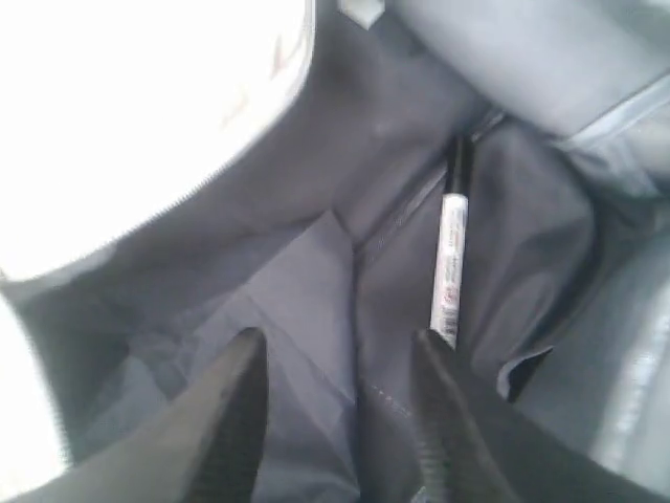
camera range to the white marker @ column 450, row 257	254 mm.
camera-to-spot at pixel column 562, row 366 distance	199 mm.
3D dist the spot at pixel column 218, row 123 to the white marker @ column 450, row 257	137 mm.
